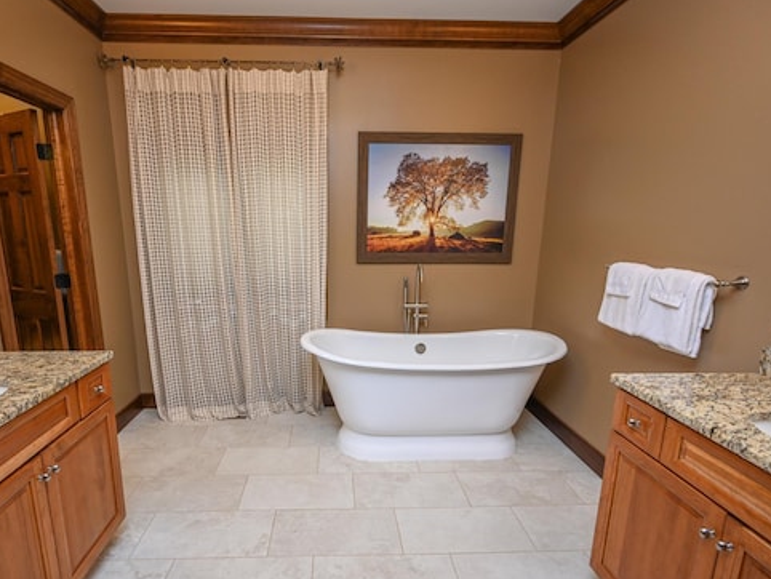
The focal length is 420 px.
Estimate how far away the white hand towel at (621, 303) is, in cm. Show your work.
Edges: (632, 262), (617, 331)
Real size: about 34.0 cm
Size in pixels = sqrt((632 - 617)^2 + (331 - 262)^2) = 71 px
Distance = focal length * real size / size in pixels = 420 * 34.0 / 71 = 201.1 cm
